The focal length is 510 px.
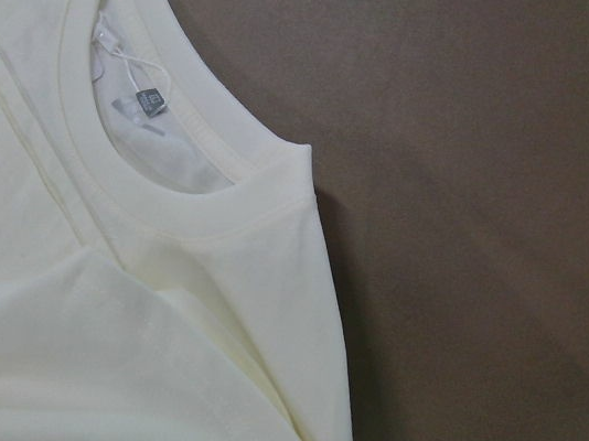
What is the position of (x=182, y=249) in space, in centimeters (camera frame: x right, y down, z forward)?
(-5.5, 1.4, 25.0)

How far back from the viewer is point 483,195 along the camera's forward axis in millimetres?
216

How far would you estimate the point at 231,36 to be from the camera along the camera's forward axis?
266 millimetres

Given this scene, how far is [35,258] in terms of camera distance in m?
0.28

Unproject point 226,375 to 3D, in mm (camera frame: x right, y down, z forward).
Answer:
(-28, 63, 206)

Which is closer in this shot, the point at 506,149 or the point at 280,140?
the point at 506,149

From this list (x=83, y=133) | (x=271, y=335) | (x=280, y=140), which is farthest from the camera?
(x=83, y=133)

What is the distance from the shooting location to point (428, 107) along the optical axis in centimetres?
22.9

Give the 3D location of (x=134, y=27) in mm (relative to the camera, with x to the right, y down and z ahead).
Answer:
(-89, -107, 285)

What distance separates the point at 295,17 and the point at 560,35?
12.1 centimetres

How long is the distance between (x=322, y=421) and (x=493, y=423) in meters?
0.08

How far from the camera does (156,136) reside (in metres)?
0.27

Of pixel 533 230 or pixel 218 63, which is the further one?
pixel 218 63

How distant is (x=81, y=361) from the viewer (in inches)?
9.59

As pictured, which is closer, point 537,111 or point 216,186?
point 537,111

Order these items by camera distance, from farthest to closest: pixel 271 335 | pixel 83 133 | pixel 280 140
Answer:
pixel 83 133 → pixel 280 140 → pixel 271 335

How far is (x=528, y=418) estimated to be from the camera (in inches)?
7.75

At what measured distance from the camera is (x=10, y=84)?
305 mm

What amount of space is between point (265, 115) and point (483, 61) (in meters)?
0.10

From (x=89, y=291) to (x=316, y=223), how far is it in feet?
0.38

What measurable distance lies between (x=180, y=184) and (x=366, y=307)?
11.2 cm

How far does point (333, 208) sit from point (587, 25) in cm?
13.0

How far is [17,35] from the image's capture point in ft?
1.02
